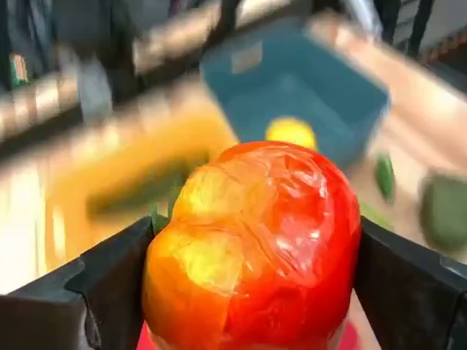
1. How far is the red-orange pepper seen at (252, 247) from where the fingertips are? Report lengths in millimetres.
34 mm
